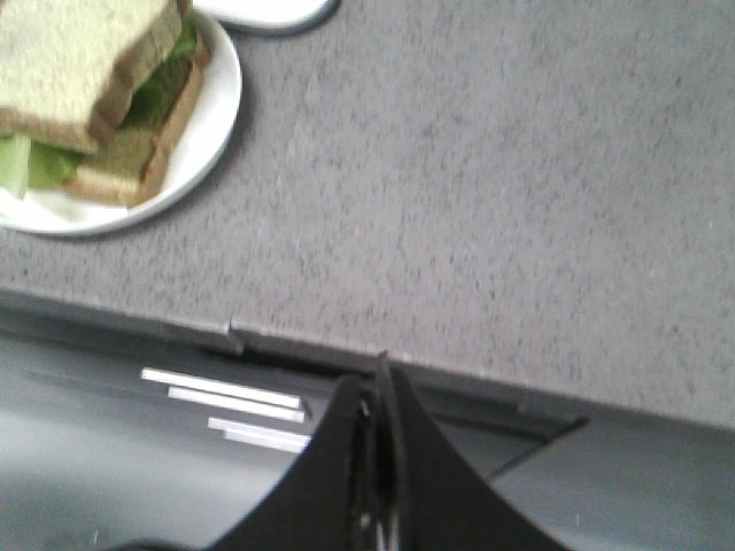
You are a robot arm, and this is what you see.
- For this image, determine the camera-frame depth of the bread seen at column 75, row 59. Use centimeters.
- 29.2 centimetres
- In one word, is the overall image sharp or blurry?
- Blurry
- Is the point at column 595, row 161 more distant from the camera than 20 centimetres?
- yes
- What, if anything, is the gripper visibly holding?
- The gripper is not visibly holding anything.
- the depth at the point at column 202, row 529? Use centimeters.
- 115.5 centimetres
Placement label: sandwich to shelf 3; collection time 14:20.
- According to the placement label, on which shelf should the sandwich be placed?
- Shelf 3
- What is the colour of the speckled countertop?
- Grey with lighter speckles
